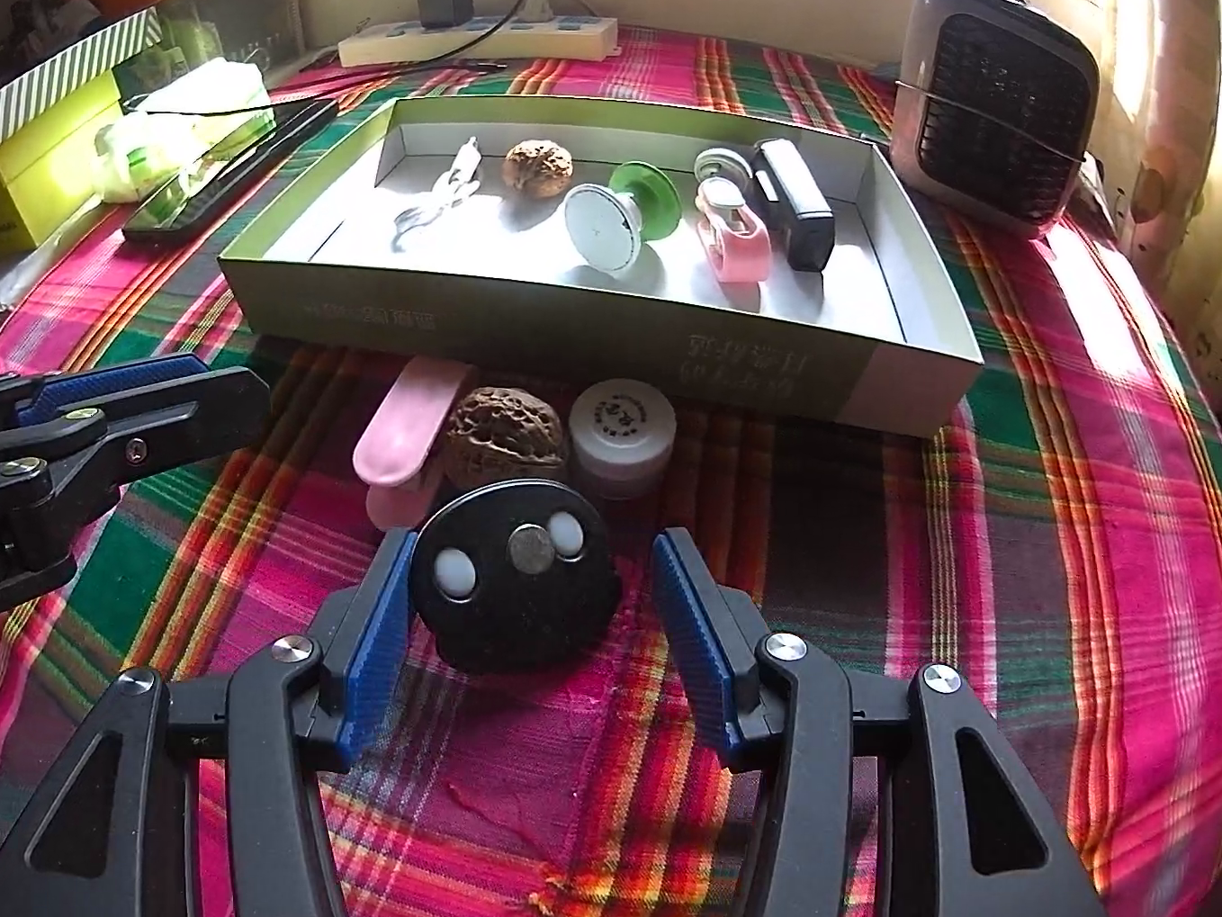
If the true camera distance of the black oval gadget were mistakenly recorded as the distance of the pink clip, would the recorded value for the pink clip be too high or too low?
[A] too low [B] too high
A
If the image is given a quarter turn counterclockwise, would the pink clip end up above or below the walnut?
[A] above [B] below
A
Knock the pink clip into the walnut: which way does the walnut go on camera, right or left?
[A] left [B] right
A
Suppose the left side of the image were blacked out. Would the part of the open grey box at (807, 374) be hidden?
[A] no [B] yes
A
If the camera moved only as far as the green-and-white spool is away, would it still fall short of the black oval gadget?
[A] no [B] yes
A
